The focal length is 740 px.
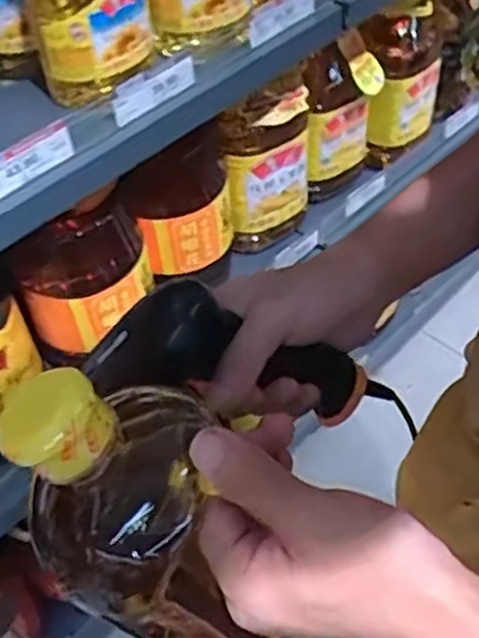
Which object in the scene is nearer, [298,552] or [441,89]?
[298,552]

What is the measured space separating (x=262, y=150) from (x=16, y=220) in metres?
0.418

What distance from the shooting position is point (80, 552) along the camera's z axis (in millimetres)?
327

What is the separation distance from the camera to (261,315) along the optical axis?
40.4cm

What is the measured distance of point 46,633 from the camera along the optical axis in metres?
1.152

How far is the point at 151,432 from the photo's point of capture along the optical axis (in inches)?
13.39

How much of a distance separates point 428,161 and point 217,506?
3.429 ft

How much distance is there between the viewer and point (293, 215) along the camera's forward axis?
1.105m

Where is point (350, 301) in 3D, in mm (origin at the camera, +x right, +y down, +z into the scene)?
(63, -10, 415)

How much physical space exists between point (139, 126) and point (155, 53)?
8.5cm

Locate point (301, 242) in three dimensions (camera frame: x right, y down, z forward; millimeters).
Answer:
(94, -115, 1105)

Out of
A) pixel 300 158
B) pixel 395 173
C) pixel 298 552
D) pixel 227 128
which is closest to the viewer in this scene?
pixel 298 552

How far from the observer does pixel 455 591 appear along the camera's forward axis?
0.924 feet

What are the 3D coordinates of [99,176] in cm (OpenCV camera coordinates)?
(-13.0, -13.3, 69.4)

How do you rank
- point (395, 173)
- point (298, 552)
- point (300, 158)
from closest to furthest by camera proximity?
point (298, 552) < point (300, 158) < point (395, 173)

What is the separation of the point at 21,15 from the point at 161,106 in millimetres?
150

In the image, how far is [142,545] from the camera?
12.41 inches

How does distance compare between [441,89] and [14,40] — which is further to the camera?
[441,89]

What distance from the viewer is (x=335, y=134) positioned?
109.7cm

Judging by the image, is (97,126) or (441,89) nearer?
(97,126)

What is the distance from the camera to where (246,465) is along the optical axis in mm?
302

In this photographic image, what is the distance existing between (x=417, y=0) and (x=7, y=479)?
85.1cm

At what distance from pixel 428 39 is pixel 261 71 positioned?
0.427m
